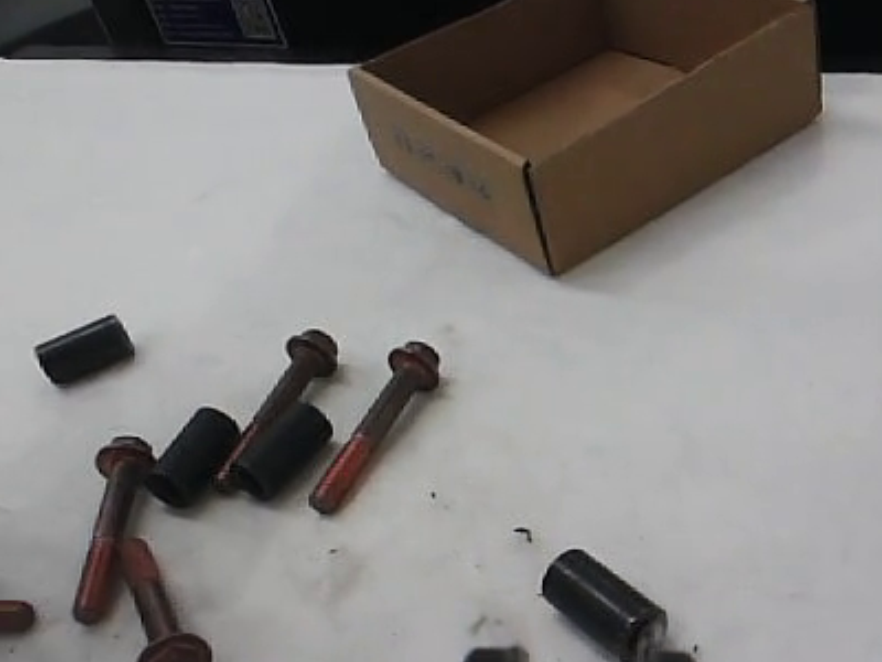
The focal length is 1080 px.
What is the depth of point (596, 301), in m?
0.413
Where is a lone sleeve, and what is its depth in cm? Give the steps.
Pixel: (605, 605)
Edge pixels: (550, 562), (654, 648)
Span in the image = √((654 − 550)² + (648 − 562)²) = 135 px
Actual span ≈ 3.7 cm
Distance = focal length × actual span / span in the image = 1080 × 3.7 / 135 = 29.6 cm
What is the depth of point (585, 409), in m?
0.368
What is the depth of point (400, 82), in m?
0.512
